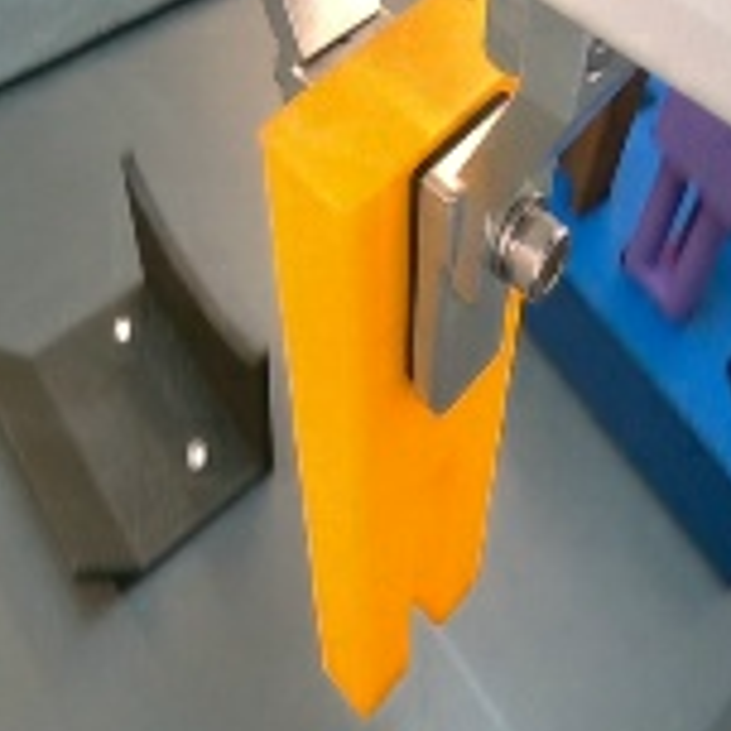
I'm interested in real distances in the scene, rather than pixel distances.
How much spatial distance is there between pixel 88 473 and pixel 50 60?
10.12 inches

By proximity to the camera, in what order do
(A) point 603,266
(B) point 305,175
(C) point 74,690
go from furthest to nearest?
(A) point 603,266, (C) point 74,690, (B) point 305,175

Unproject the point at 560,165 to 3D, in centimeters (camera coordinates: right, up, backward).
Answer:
(11.1, 8.4, -43.4)

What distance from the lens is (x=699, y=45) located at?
7.0 centimetres

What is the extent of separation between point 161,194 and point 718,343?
0.33m

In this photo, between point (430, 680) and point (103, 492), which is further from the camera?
point (103, 492)

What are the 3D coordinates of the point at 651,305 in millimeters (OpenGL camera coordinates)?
(149, 23, -394)

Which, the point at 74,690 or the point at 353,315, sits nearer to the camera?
the point at 353,315

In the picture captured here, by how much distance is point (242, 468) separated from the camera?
38.2cm

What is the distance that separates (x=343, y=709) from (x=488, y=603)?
0.269ft

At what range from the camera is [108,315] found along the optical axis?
422 millimetres

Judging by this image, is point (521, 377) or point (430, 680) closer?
point (430, 680)

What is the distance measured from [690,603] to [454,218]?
31.7cm

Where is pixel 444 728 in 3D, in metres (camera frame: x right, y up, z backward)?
(0.036, -0.125, -0.334)

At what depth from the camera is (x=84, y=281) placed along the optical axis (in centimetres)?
44.1

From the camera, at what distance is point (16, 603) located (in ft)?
1.14

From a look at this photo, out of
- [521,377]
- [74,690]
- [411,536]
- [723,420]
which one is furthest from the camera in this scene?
[521,377]

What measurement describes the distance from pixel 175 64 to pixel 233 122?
0.06 meters

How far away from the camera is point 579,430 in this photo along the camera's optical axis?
0.41m

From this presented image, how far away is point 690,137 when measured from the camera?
1.118 feet

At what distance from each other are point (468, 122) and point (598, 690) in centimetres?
28.6

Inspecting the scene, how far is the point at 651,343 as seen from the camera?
382 millimetres

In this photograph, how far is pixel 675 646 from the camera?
0.36m
